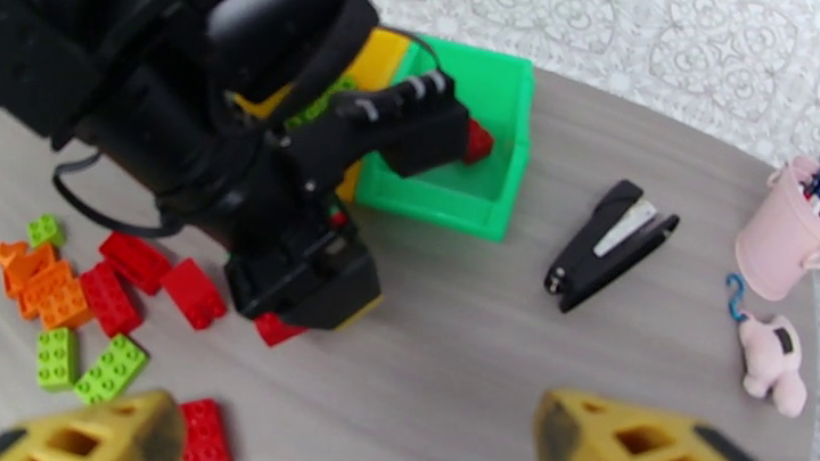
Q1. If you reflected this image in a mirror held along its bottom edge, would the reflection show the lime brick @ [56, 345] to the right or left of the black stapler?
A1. left

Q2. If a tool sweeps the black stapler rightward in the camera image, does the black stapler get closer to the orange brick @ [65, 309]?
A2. no

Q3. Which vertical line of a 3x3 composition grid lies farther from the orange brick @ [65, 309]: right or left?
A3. right

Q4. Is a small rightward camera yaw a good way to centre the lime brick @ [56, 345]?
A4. no

